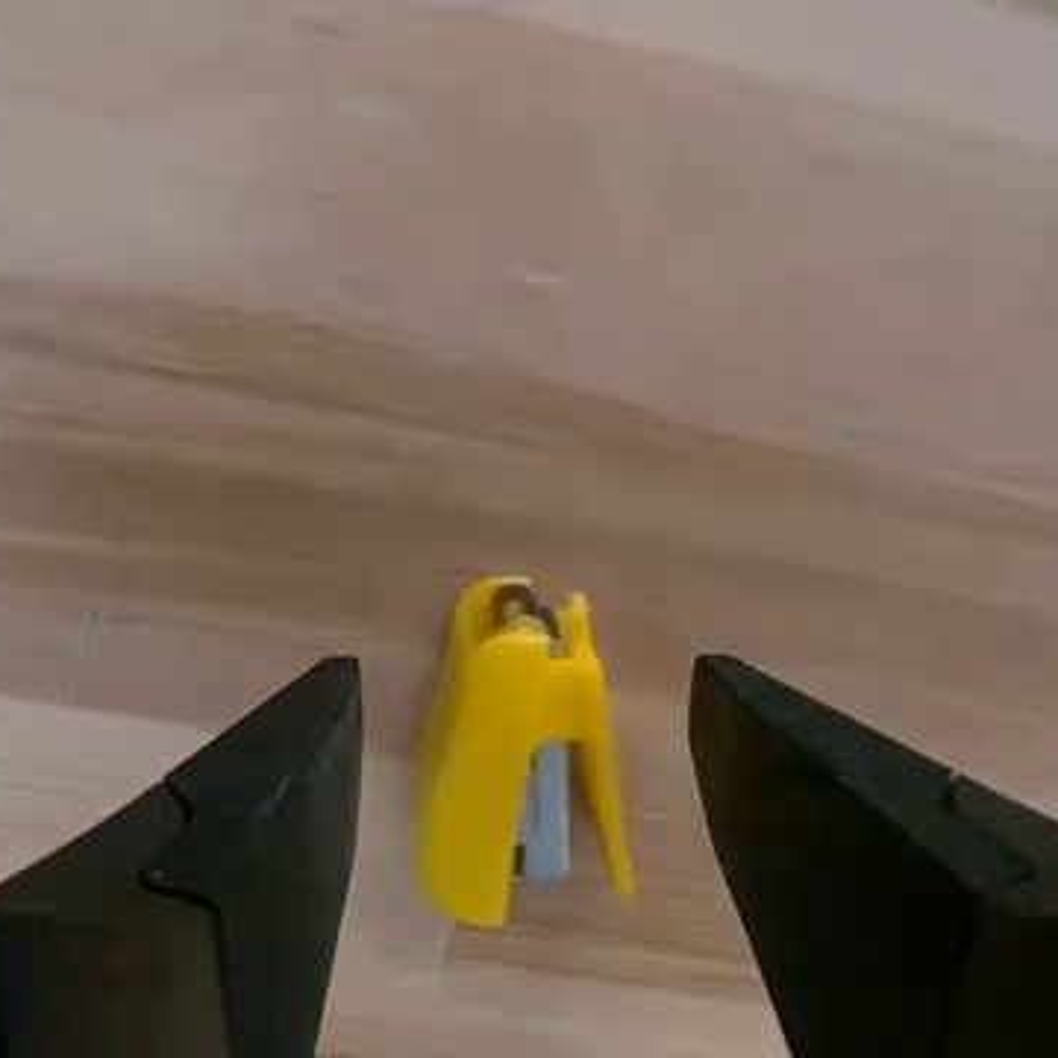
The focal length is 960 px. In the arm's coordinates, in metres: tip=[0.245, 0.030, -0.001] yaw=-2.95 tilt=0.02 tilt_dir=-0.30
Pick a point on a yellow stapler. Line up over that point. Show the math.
Yellow stapler: at (518, 753)
Where the gripper would land: (534, 694)
Error right in the picture ≈ -0.003 m
Error up in the picture ≈ -0.004 m
Picture right, in the arm's axes = (cos(yaw), sin(yaw)) = (cos(-2.95), sin(-2.95)) = (-0.982, -0.190)
Picture up, in the arm's axes = (-sin(yaw), cos(yaw)) = (0.190, -0.982)
Move = error right · picture right + error up · picture up = -0.003 · (-0.982, -0.190) + (-0.004) · (0.190, -0.982) = (0.002, 0.004) m
New position = tip + move = (0.245, 0.030) + (0.002, 0.004) = (0.247, 0.034) m
Distance to move = √(0.002² + 0.004²) = 0.004 m
Lined up before the move (within 0.02 m)? 0.004 < 0.02, so yes
